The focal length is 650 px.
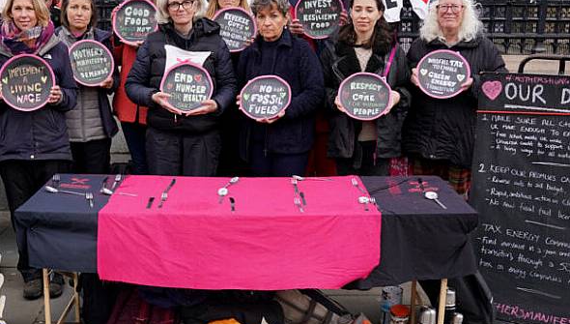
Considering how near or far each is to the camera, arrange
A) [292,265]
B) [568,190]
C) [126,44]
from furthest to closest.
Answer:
[126,44] > [568,190] > [292,265]

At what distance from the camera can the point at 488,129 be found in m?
4.23

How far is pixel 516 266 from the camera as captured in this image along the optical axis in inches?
168

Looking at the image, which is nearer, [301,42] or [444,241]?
[444,241]

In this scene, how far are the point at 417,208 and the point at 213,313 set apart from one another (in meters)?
1.25

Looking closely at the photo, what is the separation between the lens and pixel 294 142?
4481mm

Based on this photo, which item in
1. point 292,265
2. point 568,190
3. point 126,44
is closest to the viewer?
point 292,265

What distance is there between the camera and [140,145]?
504 centimetres

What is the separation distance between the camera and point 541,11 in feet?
23.6

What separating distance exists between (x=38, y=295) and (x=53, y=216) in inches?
57.6

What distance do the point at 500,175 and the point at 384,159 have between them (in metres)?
0.76

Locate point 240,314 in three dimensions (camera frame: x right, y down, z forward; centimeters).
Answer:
(-25, 86, 361)

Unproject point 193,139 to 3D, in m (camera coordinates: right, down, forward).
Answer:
(-0.62, -0.15, 4.36)

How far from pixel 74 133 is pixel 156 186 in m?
1.17

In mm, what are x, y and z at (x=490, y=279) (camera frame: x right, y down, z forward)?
(1319, 760, 4317)

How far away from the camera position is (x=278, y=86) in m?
4.31

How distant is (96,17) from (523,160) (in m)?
3.17

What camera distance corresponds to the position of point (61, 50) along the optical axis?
431 cm

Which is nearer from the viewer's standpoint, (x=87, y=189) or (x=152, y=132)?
(x=87, y=189)

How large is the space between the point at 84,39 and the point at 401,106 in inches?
90.4

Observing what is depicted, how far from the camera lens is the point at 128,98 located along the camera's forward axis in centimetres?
437

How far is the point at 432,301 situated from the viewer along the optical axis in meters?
3.99

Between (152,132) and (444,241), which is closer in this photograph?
(444,241)
